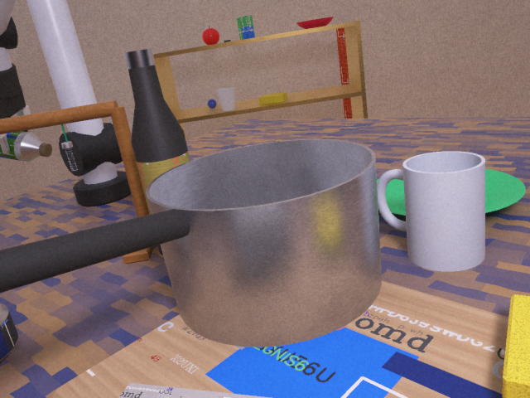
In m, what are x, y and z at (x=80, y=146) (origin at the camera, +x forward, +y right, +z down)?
(0.743, -0.300, -0.086)

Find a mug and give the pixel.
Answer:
(440, 209)

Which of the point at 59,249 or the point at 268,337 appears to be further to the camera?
the point at 268,337

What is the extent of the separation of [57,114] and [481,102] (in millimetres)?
2541

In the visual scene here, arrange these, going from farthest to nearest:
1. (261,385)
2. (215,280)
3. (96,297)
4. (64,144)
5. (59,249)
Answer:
(64,144), (96,297), (215,280), (261,385), (59,249)

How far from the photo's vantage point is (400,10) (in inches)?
95.44

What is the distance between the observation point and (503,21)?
7.974 feet

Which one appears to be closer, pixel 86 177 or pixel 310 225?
pixel 310 225

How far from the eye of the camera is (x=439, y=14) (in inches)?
95.54

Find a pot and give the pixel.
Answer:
[247,250]

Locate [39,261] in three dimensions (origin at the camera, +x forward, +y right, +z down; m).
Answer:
(0.247, -0.122, 0.034)

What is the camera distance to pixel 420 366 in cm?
30.5

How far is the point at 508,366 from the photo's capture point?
0.261 m

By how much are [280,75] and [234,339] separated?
7.667ft

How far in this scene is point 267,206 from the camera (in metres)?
0.308

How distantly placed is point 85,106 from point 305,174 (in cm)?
27.8

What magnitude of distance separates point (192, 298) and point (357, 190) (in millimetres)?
154

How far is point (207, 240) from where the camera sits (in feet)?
1.072

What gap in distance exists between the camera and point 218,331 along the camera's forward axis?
359 millimetres
